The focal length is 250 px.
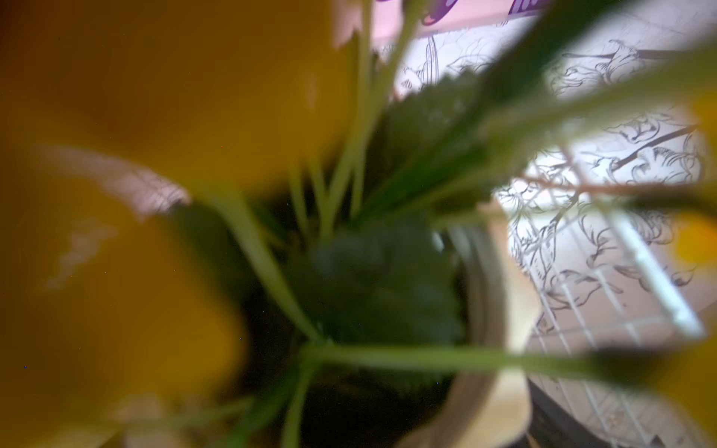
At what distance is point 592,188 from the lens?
157 mm

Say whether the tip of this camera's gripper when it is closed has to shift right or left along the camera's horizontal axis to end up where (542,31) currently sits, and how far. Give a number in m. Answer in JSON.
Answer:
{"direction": "right", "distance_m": 0.040}

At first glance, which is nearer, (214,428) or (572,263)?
(214,428)

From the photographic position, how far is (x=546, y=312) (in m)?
0.132

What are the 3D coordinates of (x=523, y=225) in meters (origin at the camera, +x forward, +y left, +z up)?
(0.152, -0.103, -0.003)

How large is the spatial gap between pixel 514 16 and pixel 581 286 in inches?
9.61

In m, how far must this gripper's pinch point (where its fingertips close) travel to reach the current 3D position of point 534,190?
0.148

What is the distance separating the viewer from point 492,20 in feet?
0.791

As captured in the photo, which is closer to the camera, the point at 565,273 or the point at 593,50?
the point at 565,273

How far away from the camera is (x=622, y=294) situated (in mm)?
132

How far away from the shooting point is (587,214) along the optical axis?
0.498ft

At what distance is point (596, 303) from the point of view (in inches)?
5.18

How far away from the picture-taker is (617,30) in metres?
0.215

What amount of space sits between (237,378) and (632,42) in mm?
345

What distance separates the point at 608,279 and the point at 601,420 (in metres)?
0.065

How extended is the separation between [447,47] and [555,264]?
19.2cm

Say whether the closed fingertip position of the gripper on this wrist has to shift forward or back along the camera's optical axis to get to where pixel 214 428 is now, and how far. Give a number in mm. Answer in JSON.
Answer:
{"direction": "back", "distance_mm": 33}

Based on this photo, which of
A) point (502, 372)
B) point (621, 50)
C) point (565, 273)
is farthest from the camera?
point (621, 50)

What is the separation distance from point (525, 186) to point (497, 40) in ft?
0.471

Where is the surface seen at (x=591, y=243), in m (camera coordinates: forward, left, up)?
(0.144, -0.137, -0.012)

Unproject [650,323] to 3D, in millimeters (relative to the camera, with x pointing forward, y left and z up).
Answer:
(126, -149, -48)

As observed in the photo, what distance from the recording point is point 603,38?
21.2 cm

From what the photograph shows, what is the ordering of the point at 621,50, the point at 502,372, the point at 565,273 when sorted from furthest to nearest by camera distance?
the point at 621,50
the point at 565,273
the point at 502,372

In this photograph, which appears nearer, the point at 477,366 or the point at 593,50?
the point at 477,366

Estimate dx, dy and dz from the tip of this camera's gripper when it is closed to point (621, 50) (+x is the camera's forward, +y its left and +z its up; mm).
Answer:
(109, -218, 180)

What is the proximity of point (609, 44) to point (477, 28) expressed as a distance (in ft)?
0.343

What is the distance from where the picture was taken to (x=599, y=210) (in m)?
0.152
